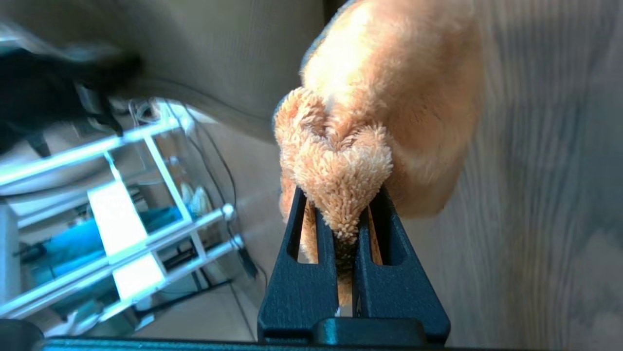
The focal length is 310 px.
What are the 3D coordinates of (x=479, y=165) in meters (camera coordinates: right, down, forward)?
(0.169, -0.012, 0.316)

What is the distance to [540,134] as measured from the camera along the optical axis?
0.849ft

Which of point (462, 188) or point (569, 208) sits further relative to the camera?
point (462, 188)

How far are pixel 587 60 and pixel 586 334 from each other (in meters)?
0.268

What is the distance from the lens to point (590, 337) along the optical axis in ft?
1.012

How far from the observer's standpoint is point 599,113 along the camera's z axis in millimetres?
222

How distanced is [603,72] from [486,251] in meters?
0.218

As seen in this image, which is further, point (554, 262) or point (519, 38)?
point (554, 262)

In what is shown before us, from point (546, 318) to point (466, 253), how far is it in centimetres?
10.0

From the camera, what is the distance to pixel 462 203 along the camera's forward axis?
35.7 centimetres

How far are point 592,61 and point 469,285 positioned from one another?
29.7 cm

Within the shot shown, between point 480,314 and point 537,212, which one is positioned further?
point 480,314

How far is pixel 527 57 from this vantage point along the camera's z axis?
240mm

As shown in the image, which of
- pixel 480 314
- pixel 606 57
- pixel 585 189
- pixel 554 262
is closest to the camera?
pixel 606 57

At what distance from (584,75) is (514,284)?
0.777ft

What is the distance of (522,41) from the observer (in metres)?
0.237

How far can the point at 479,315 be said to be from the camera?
421 mm

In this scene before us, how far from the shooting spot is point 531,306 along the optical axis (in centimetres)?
34.7

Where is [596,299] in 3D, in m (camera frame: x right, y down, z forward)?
(0.260, 0.112, 0.286)

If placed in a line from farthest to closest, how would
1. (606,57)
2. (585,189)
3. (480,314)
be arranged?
(480,314) > (585,189) > (606,57)

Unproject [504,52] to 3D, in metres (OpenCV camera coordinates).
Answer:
(0.154, -0.099, 0.250)

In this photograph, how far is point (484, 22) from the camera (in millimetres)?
254

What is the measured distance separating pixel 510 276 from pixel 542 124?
0.607 feet
